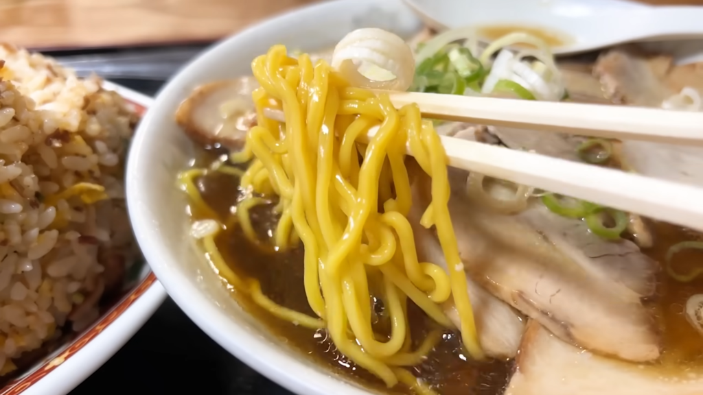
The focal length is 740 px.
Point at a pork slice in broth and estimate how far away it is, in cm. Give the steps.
Location: (553, 281)
Opposite edges: (416, 193), (659, 348)
Apparent span = sqrt((659 - 416)^2 + (348 - 193)^2) = 288 px
Real span ≈ 8.0 cm
Depth = focal length * real span / apparent span = 740 * 8.0 / 288 = 20.6 cm
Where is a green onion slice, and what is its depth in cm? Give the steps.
Location: (568, 208)
Opposite edges: (542, 201), (595, 209)
Apparent span = sqrt((595 - 542)^2 + (209 - 201)^2) = 54 px
Real span ≈ 1.6 cm
Depth = focal length * real span / apparent span = 740 * 1.6 / 54 = 21.9 cm
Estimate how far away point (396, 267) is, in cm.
20.9
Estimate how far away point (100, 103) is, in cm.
27.2
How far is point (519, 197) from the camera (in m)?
0.220
